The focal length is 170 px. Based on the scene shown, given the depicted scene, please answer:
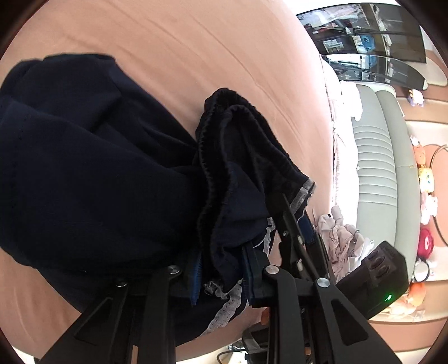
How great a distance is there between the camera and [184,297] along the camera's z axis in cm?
6.2

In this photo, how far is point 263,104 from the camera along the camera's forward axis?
228 mm

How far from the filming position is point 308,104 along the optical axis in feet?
1.247

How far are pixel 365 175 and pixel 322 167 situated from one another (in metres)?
0.694

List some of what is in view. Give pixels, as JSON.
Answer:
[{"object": "pink bed sheet", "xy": [196, 42]}]

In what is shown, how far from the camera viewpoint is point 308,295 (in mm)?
61

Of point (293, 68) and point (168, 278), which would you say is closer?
point (168, 278)

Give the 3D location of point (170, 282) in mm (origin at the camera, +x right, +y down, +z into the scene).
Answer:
(-24, 43, 68)

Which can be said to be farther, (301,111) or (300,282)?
(301,111)

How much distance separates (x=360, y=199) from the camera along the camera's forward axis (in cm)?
79.6

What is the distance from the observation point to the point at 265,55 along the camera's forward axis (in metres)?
0.237

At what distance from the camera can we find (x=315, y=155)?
400mm

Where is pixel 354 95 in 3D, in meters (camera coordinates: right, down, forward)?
(0.931, -0.663, 0.788)

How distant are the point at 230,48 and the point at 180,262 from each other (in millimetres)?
253

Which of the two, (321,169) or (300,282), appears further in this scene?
(321,169)

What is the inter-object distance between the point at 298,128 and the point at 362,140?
98.1cm

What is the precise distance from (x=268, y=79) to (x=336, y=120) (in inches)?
25.70

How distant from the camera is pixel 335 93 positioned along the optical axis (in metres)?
0.701
